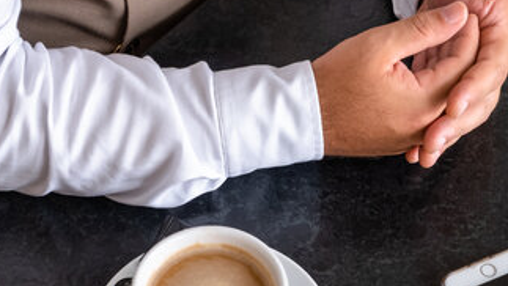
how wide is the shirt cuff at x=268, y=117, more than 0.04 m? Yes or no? Yes.
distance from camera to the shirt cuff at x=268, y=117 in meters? The depth is 0.832 m.
